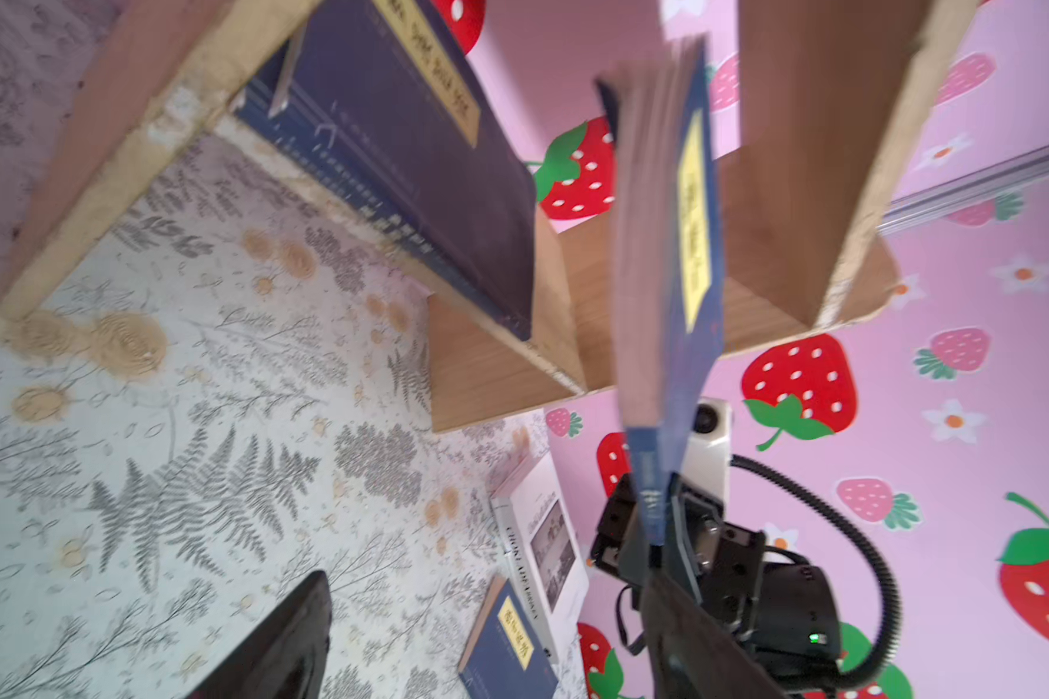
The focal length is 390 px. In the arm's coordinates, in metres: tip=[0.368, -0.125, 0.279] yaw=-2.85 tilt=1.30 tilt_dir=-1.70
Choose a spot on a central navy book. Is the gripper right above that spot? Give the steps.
Central navy book: pixel (389, 127)
Going straight down, the gripper lands at: (71, 634)
Gap right in the image: about -0.040 m (measured in the arm's xy plane; from this camera angle, the point appears right of the landing spot)
Gap up in the image: about 0.167 m
Image right, in the arm's axes = (cos(yaw), sin(yaw)) = (cos(-2.85), sin(-2.85)) = (-0.958, -0.287)
Image up, in the arm's axes = (-sin(yaw), cos(yaw)) = (0.287, -0.958)
Move = gap right * image right + gap up * image up = -0.040 * (-0.958, -0.287) + 0.167 * (0.287, -0.958) = (0.086, -0.149) m
Target = tip + move = (0.368, -0.125) + (0.086, -0.149) = (0.454, -0.274) m
Distance to move = sqrt(0.086^2 + (-0.149)^2) = 0.172 m
Lined up (within 0.02 m)? 0.172 >= 0.02, so no
